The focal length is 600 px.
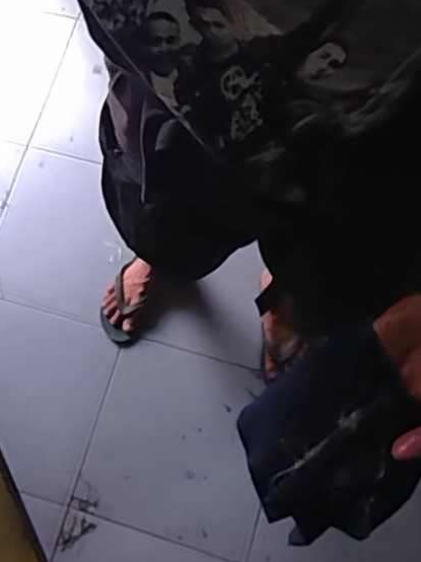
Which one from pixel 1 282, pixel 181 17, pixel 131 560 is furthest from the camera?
pixel 1 282

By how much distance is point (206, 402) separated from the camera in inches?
56.73

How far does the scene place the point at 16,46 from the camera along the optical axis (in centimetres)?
167.7

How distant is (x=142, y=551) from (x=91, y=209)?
78.4 centimetres

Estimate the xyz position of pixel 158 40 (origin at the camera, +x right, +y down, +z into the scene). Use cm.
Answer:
(-3.2, -14.7, 36.7)

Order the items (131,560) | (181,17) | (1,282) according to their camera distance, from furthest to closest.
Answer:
(1,282), (131,560), (181,17)

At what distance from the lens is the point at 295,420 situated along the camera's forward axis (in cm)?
43.7

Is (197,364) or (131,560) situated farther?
(197,364)

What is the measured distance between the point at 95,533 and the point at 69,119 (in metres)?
0.96

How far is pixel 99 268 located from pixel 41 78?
64.4cm

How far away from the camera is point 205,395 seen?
1.45 m

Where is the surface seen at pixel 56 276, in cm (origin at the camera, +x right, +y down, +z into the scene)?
(-36.8, -1.1, 143.2)

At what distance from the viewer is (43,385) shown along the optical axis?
53.32 inches

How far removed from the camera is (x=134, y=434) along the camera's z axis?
1.37 m

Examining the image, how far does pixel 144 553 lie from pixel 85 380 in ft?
1.27

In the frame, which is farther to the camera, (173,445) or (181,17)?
(173,445)

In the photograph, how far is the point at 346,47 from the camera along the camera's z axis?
0.32 metres

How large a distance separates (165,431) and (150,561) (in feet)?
0.89

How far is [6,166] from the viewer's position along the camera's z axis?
1.62 m

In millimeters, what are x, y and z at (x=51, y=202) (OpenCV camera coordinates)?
(-389, -192, 1464)

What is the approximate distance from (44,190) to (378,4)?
1.28 meters

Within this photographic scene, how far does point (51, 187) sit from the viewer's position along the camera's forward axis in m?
1.47

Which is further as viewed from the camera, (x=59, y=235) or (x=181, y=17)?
(x=59, y=235)
